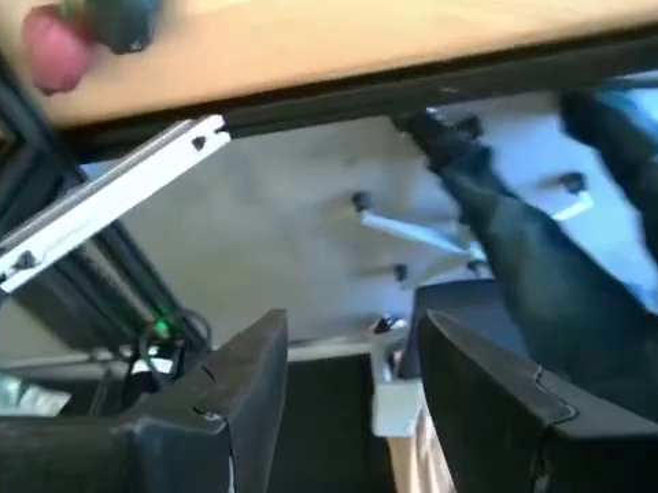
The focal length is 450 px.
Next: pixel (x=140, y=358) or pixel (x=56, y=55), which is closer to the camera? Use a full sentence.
Of pixel (x=140, y=358) and pixel (x=56, y=55), the shallower in depth is pixel (x=56, y=55).
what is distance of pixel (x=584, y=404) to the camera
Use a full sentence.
Seen from the camera, pixel (x=584, y=404) lies at a depth of 6.4 cm.
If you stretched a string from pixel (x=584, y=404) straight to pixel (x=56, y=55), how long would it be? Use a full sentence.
distance from pixel (x=584, y=404) to pixel (x=56, y=55) is roughly 26.8 cm
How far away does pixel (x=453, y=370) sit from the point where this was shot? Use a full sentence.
Seen from the camera, pixel (x=453, y=370) lies at a depth of 8.4 cm.
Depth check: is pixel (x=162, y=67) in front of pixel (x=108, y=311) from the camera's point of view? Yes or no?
yes
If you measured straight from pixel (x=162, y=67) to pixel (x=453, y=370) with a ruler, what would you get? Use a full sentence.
Pixel (x=162, y=67) and pixel (x=453, y=370) are 23.5 cm apart.
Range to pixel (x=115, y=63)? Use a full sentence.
From the viewpoint of this photo, pixel (x=115, y=63) is 24.1 cm away.
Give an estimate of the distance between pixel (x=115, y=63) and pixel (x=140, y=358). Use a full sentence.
Pixel (x=140, y=358) lies at a distance from pixel (x=115, y=63) of about 29.2 cm.
